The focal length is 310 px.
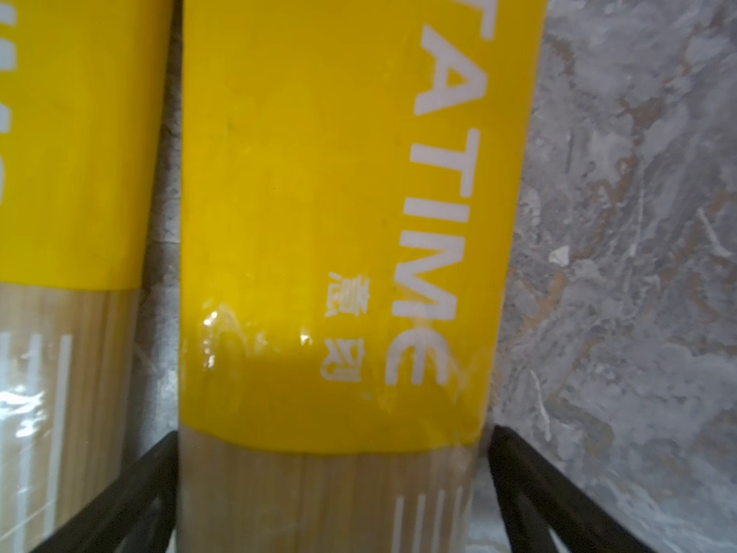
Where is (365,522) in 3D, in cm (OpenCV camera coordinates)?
(-0.1, 5.4, 7.3)

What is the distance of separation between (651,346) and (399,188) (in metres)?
0.100

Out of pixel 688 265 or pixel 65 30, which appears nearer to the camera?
pixel 65 30

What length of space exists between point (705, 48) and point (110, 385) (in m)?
0.190

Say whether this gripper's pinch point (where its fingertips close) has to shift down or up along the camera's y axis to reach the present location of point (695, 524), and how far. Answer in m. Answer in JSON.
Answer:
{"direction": "down", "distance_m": 0.028}

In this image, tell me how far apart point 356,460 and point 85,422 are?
72 millimetres

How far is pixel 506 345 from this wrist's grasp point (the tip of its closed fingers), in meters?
0.060

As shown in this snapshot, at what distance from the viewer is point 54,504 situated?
7.4 cm

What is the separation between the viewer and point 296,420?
0.068 m

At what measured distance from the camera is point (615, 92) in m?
0.097

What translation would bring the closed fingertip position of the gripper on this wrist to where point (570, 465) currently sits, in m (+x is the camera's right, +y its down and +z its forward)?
(0.075, 0.008, 0.014)

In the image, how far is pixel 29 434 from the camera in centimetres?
7.0

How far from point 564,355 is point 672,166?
61 mm

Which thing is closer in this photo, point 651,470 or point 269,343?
point 269,343

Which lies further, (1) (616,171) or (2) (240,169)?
(1) (616,171)

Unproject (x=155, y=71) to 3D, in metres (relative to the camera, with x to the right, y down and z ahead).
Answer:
(-0.054, -0.049, 0.073)

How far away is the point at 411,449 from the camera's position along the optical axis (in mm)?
74

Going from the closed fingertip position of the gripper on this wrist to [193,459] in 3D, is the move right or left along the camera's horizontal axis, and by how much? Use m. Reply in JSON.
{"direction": "left", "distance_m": 0.034}

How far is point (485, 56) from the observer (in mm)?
67

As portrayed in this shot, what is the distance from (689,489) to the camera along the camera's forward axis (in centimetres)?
11.5

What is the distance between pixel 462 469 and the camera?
81 millimetres

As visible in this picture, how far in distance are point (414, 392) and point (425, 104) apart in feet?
0.193

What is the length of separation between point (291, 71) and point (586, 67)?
0.285ft

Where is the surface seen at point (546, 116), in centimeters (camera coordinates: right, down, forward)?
(5.1, -4.4, 9.5)

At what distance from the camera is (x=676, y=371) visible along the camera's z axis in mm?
109
